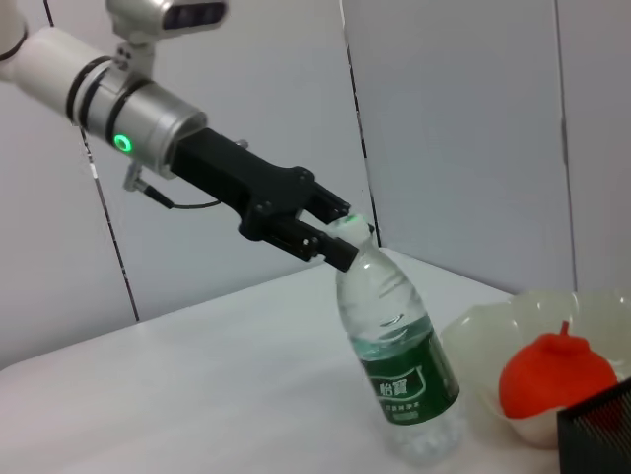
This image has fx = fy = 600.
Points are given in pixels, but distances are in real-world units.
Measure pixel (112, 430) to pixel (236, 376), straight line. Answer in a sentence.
They're about 131 mm apart.
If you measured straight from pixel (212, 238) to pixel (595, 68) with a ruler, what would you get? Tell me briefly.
Best guess: 562 mm.
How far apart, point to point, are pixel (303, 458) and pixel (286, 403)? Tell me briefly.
Estimated: 91 mm.
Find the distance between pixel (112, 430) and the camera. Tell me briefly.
About 591 mm from the camera.
